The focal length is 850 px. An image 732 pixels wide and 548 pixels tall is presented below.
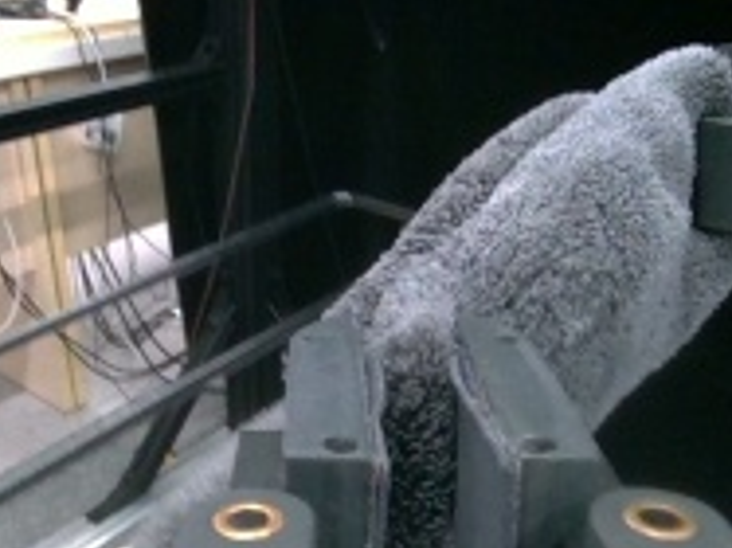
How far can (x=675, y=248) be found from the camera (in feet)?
0.579

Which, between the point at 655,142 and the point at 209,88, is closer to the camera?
the point at 655,142

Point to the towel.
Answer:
(553,244)

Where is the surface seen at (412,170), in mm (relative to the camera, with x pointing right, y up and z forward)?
(73, 165, 1389)

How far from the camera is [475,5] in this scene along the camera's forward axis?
123.4 cm

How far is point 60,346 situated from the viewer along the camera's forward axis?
159.9 cm

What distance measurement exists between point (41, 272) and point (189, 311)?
0.952 feet

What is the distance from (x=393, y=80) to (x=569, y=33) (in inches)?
11.89

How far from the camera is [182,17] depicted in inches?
50.46

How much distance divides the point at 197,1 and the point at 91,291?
24.50 inches

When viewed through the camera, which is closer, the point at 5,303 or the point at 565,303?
the point at 565,303

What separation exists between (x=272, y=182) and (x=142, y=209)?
0.378 meters

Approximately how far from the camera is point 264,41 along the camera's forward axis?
4.305 feet

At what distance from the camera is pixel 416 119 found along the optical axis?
53.44 inches

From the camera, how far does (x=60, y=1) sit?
1.553m

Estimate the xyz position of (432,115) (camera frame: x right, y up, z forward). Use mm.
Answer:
(100, 242, 1339)

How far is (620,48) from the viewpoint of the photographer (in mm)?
1124

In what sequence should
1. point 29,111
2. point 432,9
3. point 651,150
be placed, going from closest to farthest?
1. point 651,150
2. point 29,111
3. point 432,9
